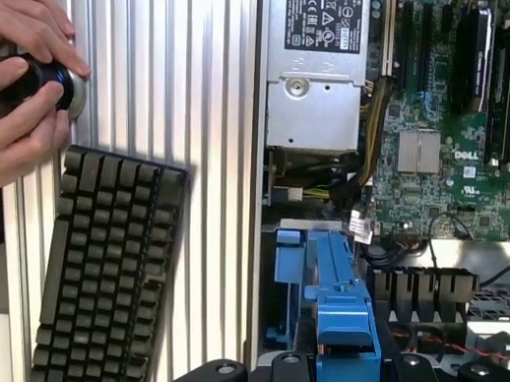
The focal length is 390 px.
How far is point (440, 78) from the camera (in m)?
0.411
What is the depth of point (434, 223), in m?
0.428
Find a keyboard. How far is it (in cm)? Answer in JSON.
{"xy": [96, 288], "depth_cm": 40.9}
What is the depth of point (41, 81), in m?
0.363
